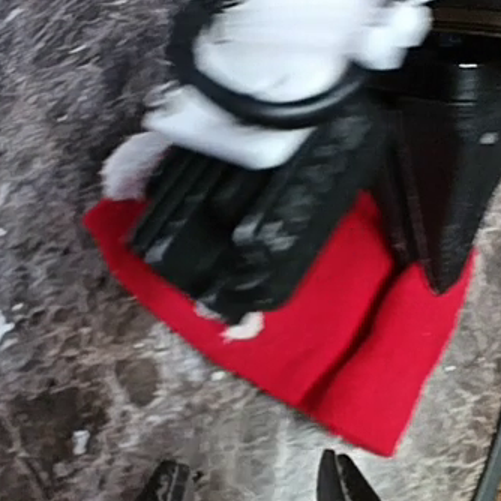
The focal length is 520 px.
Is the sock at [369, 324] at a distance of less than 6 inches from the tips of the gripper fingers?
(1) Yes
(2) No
(1) Yes
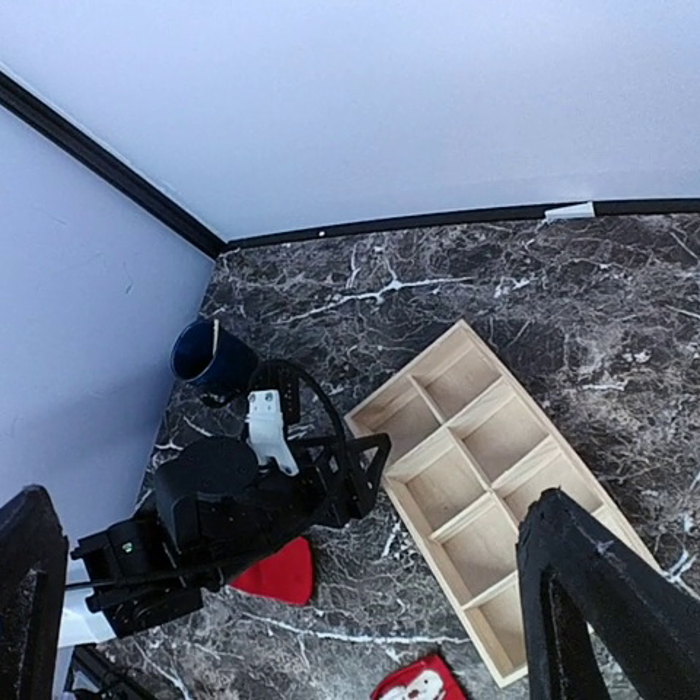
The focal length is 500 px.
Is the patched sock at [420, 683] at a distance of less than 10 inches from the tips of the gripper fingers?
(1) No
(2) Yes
(1) No
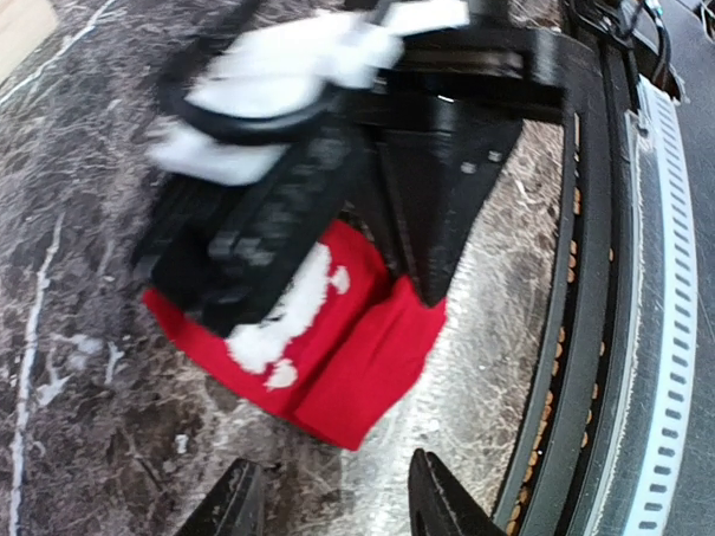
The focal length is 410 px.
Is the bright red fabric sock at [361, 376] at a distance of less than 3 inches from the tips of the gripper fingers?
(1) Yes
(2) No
(1) Yes
